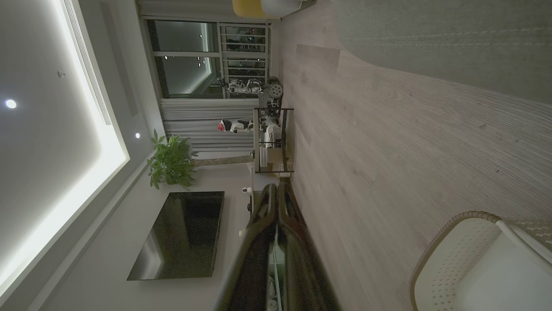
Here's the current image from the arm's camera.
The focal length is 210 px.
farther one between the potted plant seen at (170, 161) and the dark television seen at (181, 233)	potted plant
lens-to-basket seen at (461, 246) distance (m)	0.40
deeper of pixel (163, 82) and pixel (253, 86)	pixel (163, 82)
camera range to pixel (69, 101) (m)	2.57
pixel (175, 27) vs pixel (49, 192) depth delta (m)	1.17
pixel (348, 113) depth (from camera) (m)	1.07
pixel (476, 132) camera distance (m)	0.45
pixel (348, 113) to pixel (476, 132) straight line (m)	0.64
